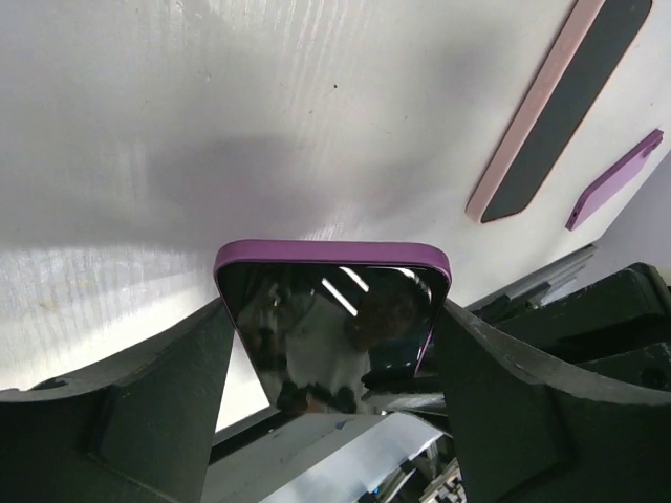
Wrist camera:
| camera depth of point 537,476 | 7.3 cm |
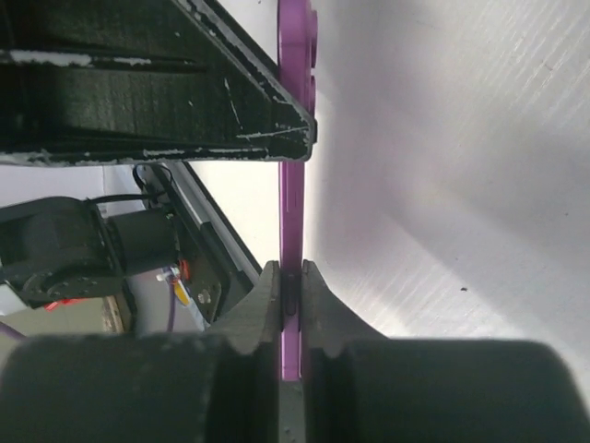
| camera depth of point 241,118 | 9.5 cm |
